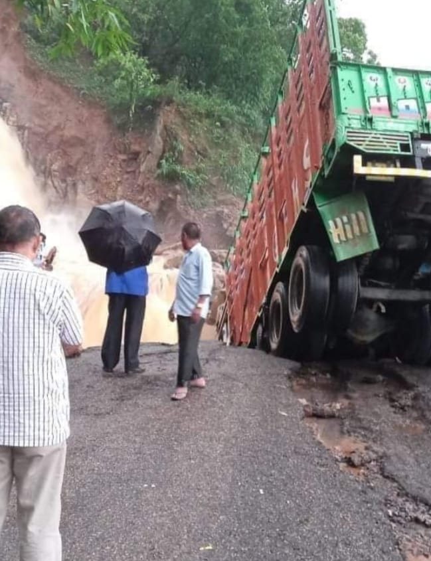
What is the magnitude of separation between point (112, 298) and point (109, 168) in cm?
1795

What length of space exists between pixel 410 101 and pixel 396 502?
139 inches

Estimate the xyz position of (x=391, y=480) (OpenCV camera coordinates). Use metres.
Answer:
(1.16, 1.32, 4.04)

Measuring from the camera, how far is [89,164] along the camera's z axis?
2384 centimetres

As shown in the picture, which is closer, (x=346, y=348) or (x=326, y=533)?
(x=326, y=533)

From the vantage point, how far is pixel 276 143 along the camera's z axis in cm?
814

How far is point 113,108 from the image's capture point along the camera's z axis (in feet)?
79.5

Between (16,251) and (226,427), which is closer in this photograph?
(16,251)

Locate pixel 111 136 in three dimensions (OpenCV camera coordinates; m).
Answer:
(-3.87, -5.39, 24.22)

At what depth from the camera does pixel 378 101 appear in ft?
18.2

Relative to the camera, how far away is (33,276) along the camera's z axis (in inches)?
92.3

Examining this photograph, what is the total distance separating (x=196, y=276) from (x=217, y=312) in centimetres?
765

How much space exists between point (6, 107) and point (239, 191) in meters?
9.08

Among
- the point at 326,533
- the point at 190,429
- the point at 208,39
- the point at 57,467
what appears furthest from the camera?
the point at 208,39

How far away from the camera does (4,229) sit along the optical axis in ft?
7.86

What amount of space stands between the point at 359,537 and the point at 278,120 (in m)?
6.02

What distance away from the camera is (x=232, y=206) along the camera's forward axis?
22.3 m

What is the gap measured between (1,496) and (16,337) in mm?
594

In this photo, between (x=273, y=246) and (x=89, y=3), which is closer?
(x=89, y=3)

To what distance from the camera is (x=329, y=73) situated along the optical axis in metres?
5.76

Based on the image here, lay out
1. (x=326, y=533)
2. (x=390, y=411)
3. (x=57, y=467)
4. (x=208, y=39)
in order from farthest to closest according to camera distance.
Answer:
(x=208, y=39), (x=390, y=411), (x=326, y=533), (x=57, y=467)

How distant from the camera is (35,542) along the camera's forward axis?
2314mm

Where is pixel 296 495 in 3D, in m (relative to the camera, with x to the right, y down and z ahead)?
(0.47, 1.26, 3.63)
